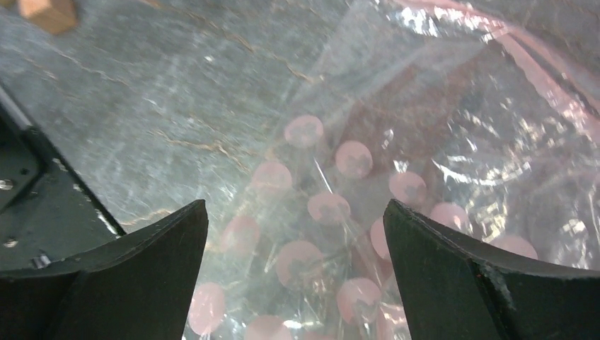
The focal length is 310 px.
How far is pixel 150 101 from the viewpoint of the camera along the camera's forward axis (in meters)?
0.279

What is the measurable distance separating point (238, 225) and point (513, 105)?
230 millimetres

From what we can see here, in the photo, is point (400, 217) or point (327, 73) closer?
point (400, 217)

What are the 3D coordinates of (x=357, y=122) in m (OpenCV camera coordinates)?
(0.047, -0.039, 0.244)

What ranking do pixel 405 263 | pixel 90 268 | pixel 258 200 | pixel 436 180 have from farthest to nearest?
pixel 258 200 → pixel 436 180 → pixel 405 263 → pixel 90 268

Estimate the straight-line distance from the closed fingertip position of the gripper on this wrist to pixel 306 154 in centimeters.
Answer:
10.3

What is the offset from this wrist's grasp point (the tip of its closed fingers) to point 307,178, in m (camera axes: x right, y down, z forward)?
(0.009, -0.011, 0.095)

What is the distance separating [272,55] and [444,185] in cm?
17.6

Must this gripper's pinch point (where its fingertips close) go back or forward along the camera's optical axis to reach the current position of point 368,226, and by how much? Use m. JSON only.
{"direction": "forward", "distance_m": 0.082}

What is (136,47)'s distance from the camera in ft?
0.953

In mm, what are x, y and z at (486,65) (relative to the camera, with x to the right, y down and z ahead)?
(145, -81, 234)

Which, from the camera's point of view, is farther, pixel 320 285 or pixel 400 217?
pixel 320 285

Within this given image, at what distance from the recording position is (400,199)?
23.0cm

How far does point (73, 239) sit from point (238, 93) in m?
0.195

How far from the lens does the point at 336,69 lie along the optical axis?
25.4 cm

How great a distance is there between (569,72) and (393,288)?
0.205m

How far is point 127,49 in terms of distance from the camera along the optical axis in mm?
292

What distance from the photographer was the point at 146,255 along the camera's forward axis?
3.52 inches

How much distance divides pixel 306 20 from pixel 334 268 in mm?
208

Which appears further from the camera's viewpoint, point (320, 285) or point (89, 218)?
point (89, 218)

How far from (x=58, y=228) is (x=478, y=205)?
35.2 centimetres

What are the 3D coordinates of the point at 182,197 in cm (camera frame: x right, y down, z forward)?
(-9.8, 2.3, 26.0)

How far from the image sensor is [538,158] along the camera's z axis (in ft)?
0.717

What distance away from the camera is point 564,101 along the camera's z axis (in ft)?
0.725

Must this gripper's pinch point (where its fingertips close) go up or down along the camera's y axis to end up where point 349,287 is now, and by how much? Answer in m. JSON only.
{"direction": "down", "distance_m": 0.070}

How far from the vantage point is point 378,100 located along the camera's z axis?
0.244 meters

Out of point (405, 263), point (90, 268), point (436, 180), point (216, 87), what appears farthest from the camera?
point (216, 87)
